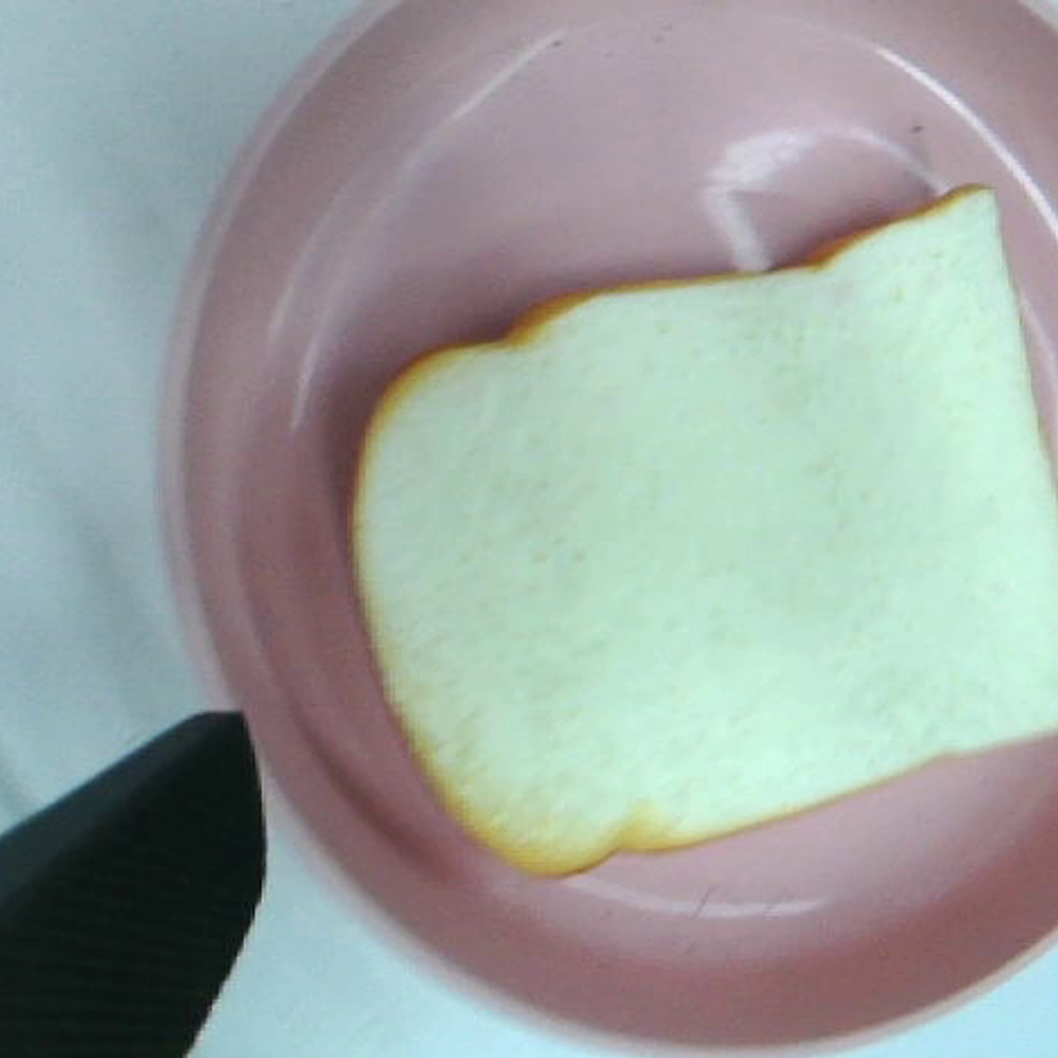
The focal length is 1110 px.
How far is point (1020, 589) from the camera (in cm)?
21.6
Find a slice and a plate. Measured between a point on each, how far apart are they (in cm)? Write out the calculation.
Slice: at (713, 551), depth ≈ 19.7 cm
Plate: at (468, 163), depth ≈ 19.8 cm
Gap in the image plane ≈ 8.2 cm
Depth gap = 19.8 - 19.7 = 0.1 cm
Distance = sqrt(gap in the image plane^2 + depth gap^2) = sqrt(8.2^2 + 0.1^2) = 8.2 cm
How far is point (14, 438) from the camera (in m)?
0.184
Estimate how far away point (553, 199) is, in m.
0.206
